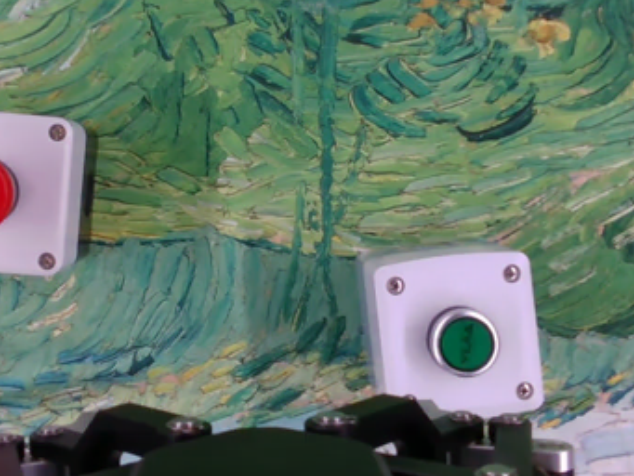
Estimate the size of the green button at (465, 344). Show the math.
True size: about 2.3 cm
Edges: (439, 344), (493, 344)
Apparent size = 493 - 439 = 54 px
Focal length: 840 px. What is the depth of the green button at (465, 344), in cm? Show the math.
Distance = focal length * true size / apparent size = 840 * 2.3 / 54 = 35.8 cm
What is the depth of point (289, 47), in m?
0.446
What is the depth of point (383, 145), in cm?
44.8
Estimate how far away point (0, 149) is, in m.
0.378
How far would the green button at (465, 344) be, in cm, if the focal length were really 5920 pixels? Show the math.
Distance = focal length * true size / apparent size = 5920 * 2.3 / 54 = 252.1 cm
